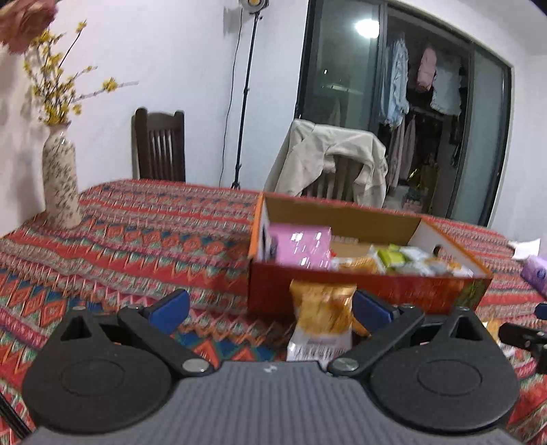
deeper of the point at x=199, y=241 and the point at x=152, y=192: The point at x=152, y=192
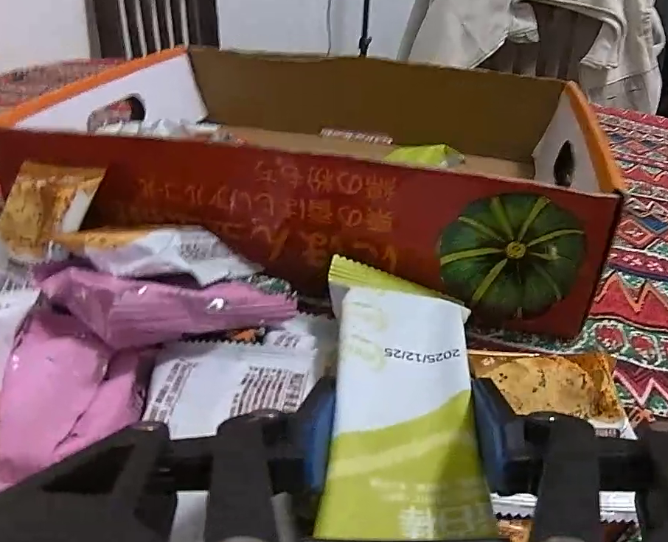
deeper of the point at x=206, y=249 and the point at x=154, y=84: The point at x=154, y=84
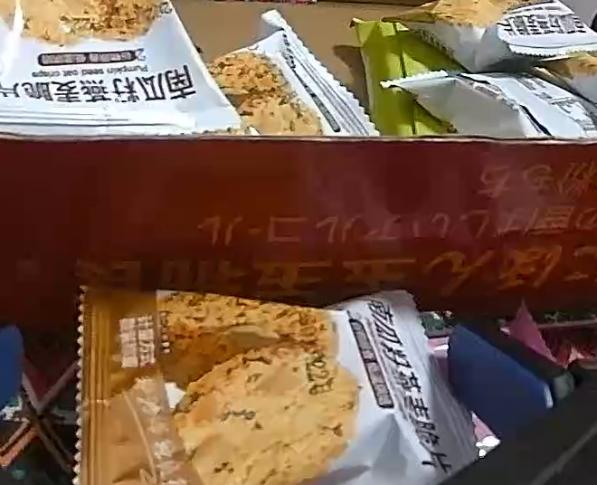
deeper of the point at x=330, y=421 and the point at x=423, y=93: The point at x=423, y=93
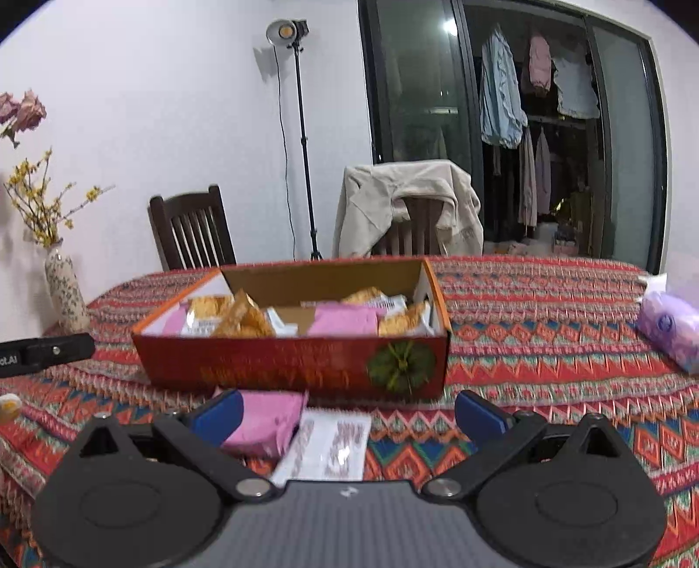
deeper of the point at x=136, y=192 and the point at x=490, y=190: The point at x=490, y=190
